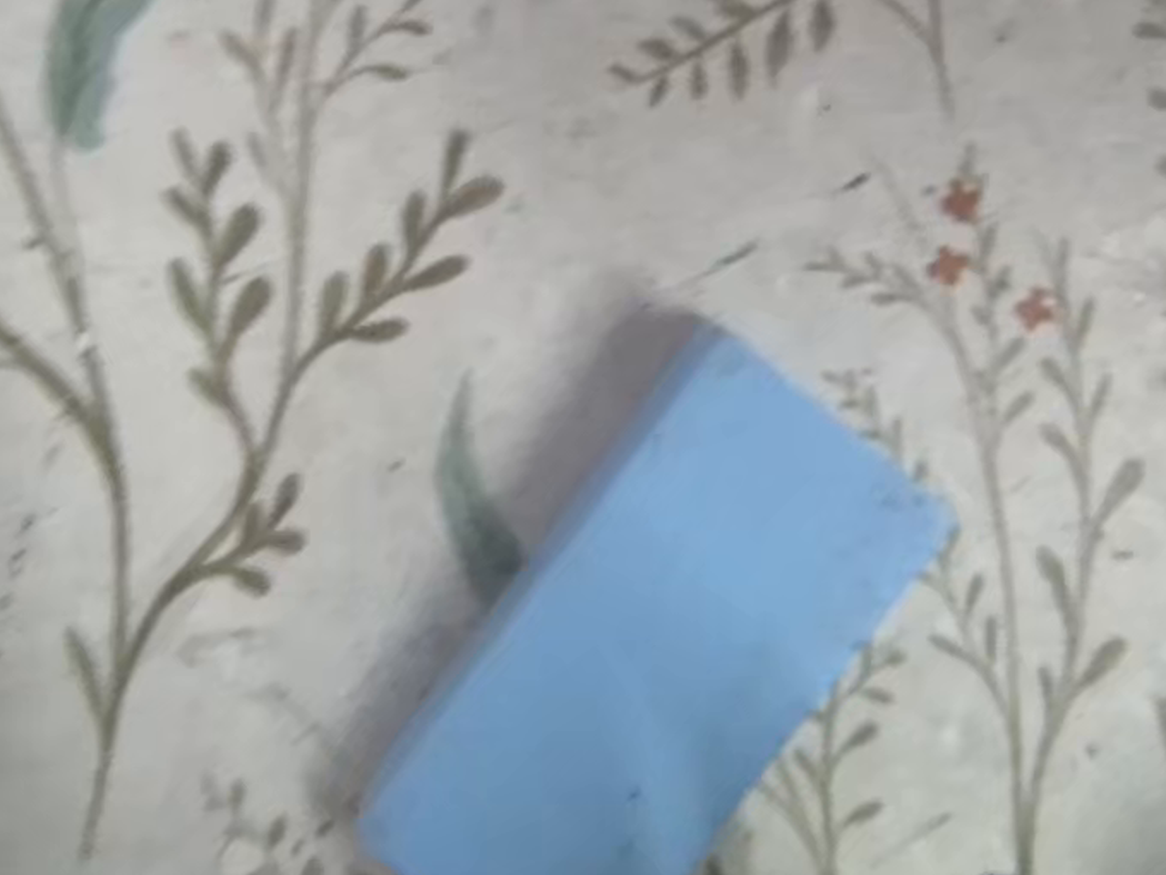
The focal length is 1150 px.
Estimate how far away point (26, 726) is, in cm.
12.2
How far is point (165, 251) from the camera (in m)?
0.118
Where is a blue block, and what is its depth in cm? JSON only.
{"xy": [739, 543], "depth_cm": 10.6}
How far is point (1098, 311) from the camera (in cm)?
11.3
